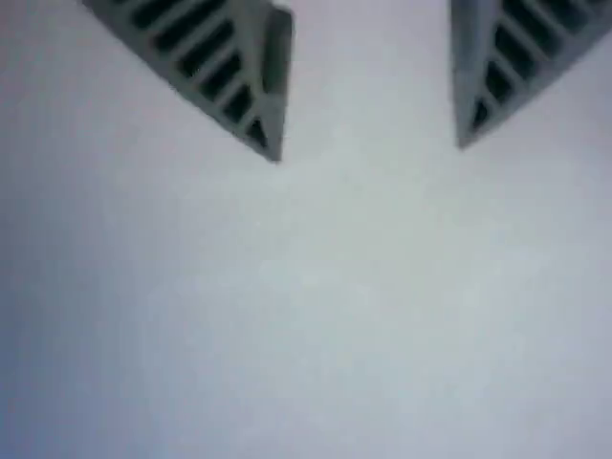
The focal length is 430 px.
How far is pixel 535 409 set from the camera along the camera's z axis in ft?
0.540

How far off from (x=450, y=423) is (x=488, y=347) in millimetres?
33

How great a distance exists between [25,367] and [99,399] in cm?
3.0

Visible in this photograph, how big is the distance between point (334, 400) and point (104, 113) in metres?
0.158

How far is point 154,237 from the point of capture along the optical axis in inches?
6.92

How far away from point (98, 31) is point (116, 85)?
1.39 inches

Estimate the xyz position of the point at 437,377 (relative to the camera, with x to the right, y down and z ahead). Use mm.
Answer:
(50, 56, 165)

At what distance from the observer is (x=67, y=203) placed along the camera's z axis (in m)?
0.178

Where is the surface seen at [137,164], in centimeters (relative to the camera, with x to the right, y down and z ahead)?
(-7.3, -2.8, 18.8)

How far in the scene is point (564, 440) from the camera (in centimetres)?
16.1

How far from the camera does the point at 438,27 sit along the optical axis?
0.233 m

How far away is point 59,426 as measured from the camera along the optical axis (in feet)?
0.486

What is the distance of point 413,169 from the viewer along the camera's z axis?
200mm

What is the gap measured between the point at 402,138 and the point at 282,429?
137 mm

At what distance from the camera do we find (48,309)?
0.532 feet

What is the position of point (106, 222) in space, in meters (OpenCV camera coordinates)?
(-0.081, -0.003, 0.176)

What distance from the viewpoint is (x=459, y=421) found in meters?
0.160
